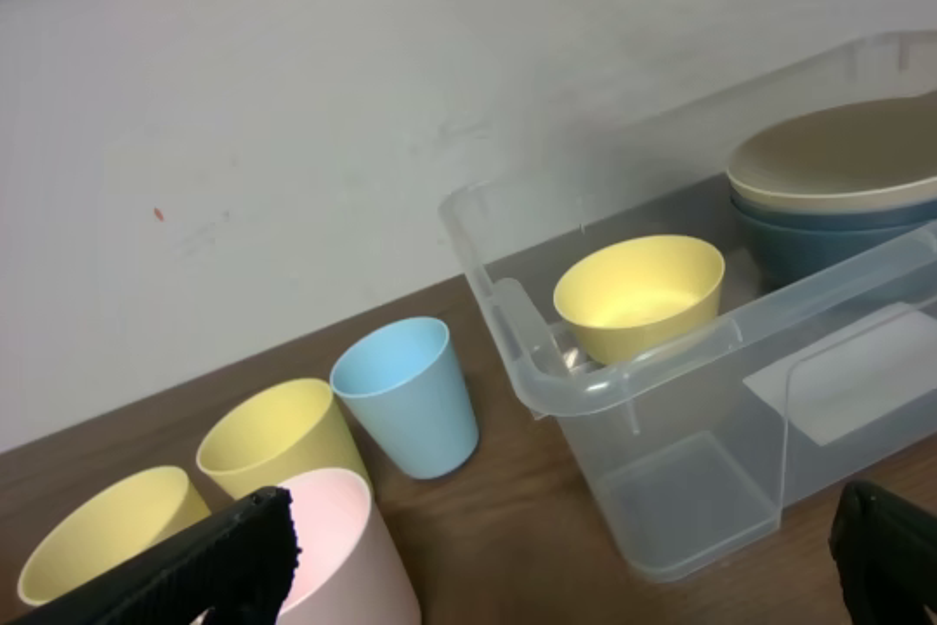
Q: In the picture, is the yellow bowl at (635,296) further left or further right than the pink cup at (349,589)?
A: right
Q: Does the claw lie to the left of the yellow cup at (280,426) here? Yes or no?
A: no
Q: To get the yellow cup at (280,426) to the yellow bowl at (635,296), which way does it have to go in the frame: down or up?
A: up
Q: From the camera's point of view, does the yellow cup at (280,426) need to move closer or farther to get to the pink cup at (349,589)?
A: closer
Q: Picture the gripper moving 70 cm forward the way it points: would its fingertips end up short of the yellow bowl at (635,296)? Yes or no?
A: no
Q: As seen in this image, should the gripper go down or up to get clear of the pink cup at (349,589)?
A: up
